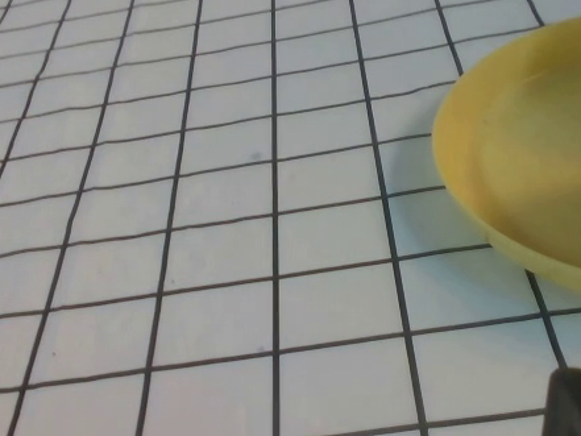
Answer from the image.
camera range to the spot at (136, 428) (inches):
11
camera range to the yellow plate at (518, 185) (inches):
13
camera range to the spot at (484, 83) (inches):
15
